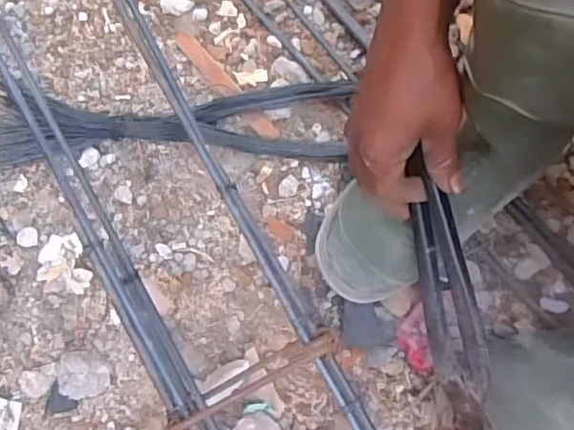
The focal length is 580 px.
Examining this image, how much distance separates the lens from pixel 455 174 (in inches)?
16.36

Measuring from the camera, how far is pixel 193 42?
56.9 cm

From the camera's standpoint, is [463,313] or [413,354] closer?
[463,313]

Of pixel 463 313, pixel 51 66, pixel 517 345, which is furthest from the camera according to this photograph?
pixel 51 66

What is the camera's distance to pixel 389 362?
531 mm

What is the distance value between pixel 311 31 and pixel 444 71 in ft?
0.784

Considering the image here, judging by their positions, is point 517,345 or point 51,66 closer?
point 517,345

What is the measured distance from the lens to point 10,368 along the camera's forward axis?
1.679 feet

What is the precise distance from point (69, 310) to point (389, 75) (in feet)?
1.151

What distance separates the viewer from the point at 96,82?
0.555 meters

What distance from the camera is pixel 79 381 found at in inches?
19.49

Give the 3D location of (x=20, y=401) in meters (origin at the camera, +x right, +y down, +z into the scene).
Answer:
(-0.232, 0.162, 0.506)

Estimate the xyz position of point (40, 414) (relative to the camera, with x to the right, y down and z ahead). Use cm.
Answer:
(-21.5, 17.2, 50.7)

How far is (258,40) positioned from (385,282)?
267mm

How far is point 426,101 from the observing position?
14.70 inches

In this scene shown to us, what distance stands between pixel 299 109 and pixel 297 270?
0.157 metres

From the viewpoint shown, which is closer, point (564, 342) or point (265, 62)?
point (564, 342)

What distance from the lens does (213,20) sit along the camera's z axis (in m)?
0.569

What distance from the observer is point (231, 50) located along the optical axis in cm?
56.8

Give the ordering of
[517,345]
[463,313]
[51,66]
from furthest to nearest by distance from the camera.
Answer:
[51,66] → [517,345] → [463,313]

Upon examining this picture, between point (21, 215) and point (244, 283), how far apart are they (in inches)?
8.66

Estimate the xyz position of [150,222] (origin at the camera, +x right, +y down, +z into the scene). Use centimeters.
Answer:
(-12.8, 0.7, 53.8)

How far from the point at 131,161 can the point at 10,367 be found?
21.3 cm
